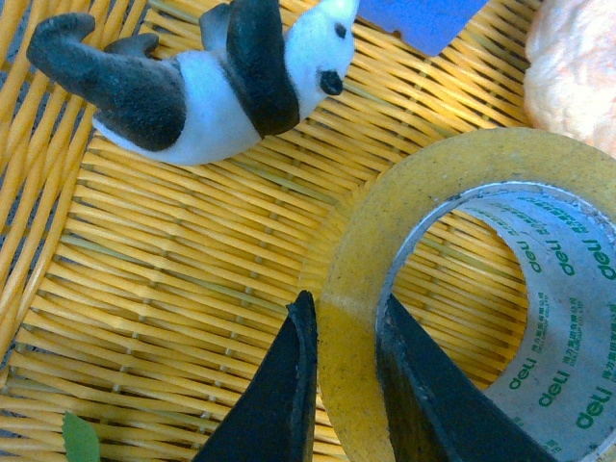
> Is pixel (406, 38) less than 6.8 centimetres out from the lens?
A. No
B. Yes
A
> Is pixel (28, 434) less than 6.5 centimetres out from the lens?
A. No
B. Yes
A
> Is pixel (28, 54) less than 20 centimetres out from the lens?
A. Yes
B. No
A
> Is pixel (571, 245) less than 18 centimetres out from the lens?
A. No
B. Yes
B
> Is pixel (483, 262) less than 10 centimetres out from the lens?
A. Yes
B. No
B
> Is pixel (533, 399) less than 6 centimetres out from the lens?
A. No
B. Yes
A
